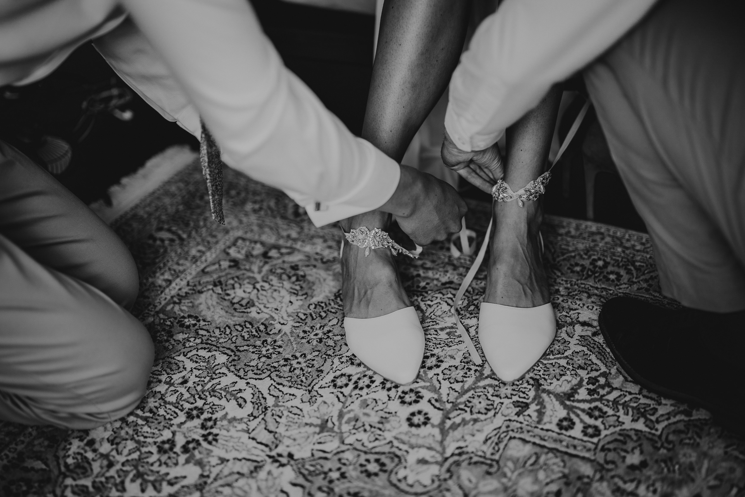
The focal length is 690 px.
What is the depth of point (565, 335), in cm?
91.5
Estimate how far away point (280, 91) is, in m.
0.68
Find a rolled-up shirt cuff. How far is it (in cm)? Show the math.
Position in the image: (363, 192)
Edge pixels: (313, 224), (397, 164)
Size in the image = √((397 - 313)² + (224 - 164)²) = 103 px
Physical size ≈ 11.5 cm
Depth = focal length · physical size / size in the image = 690 · 11.5 / 103 = 77.0 cm
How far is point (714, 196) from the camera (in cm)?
65.7
